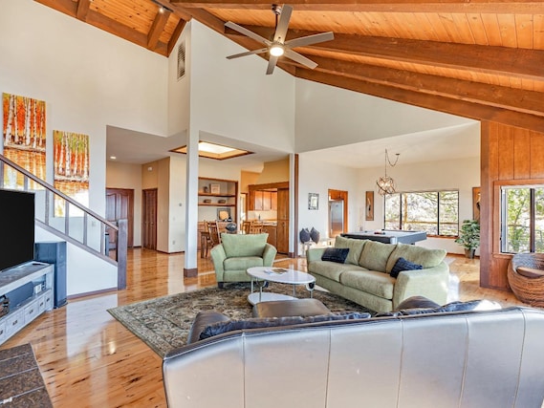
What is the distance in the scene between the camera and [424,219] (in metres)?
8.49

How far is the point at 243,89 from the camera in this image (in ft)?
21.5

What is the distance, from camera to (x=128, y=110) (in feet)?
18.9

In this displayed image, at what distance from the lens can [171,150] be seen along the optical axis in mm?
7466

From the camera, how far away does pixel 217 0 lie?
4331mm

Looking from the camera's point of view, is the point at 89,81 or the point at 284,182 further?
the point at 284,182

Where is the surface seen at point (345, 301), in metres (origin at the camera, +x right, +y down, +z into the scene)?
(1.04, 1.37, 4.01)

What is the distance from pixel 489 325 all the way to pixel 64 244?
4.61 metres

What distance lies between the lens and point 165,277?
17.8ft

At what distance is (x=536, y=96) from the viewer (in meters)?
3.54

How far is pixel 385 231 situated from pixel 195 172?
468cm

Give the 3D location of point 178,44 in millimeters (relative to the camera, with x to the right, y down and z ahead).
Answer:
(-1942, -3332, 6105)

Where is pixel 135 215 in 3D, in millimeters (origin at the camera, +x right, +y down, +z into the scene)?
(-4386, 370, 9496)

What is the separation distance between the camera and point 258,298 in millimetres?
3774

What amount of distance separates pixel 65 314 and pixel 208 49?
203 inches

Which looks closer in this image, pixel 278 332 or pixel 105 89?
pixel 278 332

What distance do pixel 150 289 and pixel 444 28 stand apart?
5.27 m

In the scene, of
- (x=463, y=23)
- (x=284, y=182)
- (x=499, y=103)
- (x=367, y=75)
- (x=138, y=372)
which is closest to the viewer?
(x=138, y=372)

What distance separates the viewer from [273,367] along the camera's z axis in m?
1.18

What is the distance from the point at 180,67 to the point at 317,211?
505 cm

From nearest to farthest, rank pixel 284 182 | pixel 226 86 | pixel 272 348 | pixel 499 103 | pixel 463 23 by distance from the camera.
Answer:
pixel 272 348, pixel 463 23, pixel 499 103, pixel 226 86, pixel 284 182

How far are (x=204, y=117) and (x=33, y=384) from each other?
4.88 m

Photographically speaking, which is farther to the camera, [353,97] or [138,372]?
[353,97]
